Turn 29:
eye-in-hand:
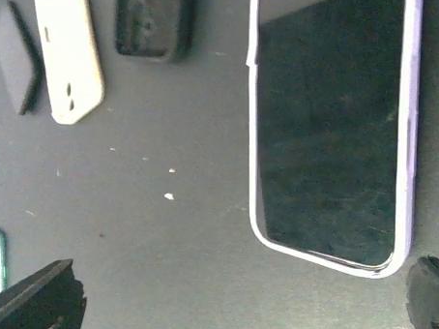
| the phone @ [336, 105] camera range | 6.1 inches |
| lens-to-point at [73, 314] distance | 3.6 inches |
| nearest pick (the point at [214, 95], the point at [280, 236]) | the point at [280, 236] |
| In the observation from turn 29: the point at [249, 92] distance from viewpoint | 8.0 inches |
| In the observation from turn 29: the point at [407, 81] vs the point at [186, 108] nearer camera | the point at [407, 81] |
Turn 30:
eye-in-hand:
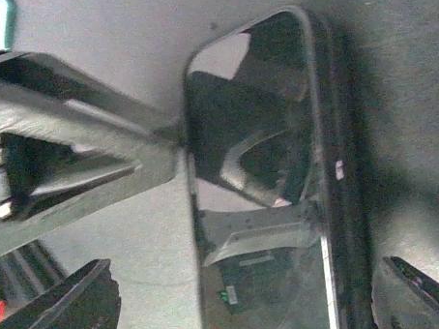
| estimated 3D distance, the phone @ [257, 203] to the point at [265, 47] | 2.2 inches |
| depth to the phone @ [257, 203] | 5.4 inches |
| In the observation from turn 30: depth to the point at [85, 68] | 10.1 inches |
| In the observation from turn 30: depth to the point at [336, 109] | 4.6 inches |
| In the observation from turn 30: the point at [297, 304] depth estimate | 5.0 inches |
